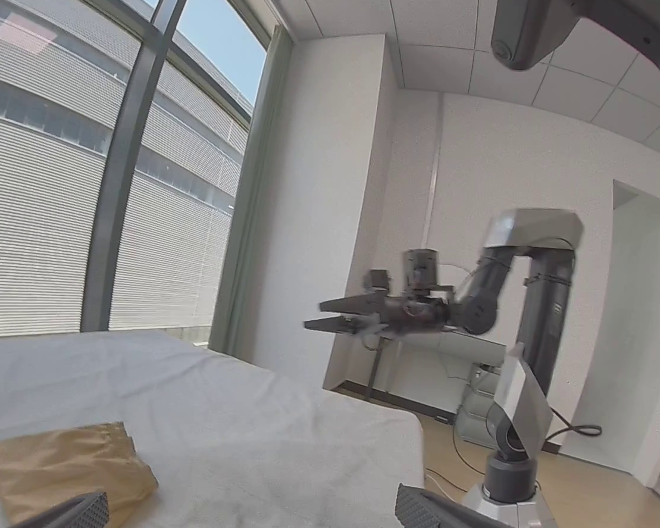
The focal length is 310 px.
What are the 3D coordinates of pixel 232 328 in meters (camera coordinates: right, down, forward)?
(-0.689, 0.454, 2.103)

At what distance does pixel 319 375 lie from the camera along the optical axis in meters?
2.058

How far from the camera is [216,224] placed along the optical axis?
83.65 inches

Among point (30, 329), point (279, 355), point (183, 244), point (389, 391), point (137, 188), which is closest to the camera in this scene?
point (30, 329)

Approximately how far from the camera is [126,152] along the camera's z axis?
129.4 cm

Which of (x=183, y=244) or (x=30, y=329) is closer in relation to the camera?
(x=30, y=329)

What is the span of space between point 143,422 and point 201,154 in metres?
1.811

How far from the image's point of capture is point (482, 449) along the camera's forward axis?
6.496ft

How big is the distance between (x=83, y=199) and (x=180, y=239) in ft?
2.165

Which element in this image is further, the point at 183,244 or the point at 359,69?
the point at 359,69

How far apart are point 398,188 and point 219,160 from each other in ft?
5.093

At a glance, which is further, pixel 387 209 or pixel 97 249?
pixel 387 209

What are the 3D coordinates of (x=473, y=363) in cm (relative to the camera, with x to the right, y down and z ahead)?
(116.7, 72.3, 234.3)

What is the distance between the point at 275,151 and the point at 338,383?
6.206 feet

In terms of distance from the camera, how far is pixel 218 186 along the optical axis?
211.5cm

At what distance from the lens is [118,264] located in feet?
4.421

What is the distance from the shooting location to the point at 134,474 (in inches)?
12.79

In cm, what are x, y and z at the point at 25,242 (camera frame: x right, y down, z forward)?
(-124.6, -17.4, 91.4)

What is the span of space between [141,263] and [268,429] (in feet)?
4.159

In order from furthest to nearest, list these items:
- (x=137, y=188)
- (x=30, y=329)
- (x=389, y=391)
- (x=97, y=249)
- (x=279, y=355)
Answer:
(x=389, y=391)
(x=279, y=355)
(x=137, y=188)
(x=97, y=249)
(x=30, y=329)

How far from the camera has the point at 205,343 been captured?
2.091 meters

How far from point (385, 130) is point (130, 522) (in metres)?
2.854

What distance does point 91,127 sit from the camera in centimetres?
119.7
